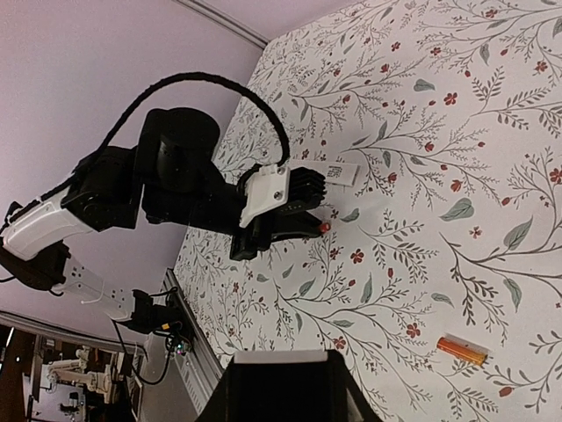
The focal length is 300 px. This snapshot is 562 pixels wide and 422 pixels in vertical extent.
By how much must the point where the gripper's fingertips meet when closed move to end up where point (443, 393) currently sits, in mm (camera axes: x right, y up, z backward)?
(132, -99, -98)

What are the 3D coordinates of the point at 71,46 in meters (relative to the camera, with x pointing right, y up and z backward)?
(-0.538, 0.416, -0.553)

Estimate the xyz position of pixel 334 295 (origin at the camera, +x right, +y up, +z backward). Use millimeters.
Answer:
(58, -97, -326)

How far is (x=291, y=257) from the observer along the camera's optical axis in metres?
0.405

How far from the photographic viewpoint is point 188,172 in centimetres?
25.2

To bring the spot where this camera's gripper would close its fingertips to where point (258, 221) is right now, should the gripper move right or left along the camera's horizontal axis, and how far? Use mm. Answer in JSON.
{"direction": "left", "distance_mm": 25}

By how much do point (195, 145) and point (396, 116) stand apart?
0.234m

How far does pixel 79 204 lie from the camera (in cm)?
25.3

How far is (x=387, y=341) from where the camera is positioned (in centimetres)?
25.3

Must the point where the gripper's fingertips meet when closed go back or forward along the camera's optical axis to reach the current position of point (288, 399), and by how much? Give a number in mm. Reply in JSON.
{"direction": "back", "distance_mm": 24}

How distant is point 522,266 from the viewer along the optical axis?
17.7cm

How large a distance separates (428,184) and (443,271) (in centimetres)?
8.7

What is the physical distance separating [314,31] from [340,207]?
0.431m

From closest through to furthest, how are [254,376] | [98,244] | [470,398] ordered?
[254,376] → [470,398] → [98,244]

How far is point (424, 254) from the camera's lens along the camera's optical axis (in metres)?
0.253

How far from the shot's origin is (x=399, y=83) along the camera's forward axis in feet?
1.104

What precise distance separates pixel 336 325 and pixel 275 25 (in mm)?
733

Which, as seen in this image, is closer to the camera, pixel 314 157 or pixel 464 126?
pixel 464 126

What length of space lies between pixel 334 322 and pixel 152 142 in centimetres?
25.8

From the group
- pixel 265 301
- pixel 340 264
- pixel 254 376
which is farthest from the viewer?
pixel 265 301

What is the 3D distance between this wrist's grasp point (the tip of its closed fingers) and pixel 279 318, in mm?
307

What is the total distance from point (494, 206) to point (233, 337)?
0.418m

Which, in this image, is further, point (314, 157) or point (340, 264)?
point (314, 157)

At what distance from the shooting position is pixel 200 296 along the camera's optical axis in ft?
1.970

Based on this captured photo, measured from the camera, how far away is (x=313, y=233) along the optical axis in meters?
0.352

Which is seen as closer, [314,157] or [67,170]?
[314,157]

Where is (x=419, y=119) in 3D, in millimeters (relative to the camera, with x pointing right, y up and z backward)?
(151, 100, -299)
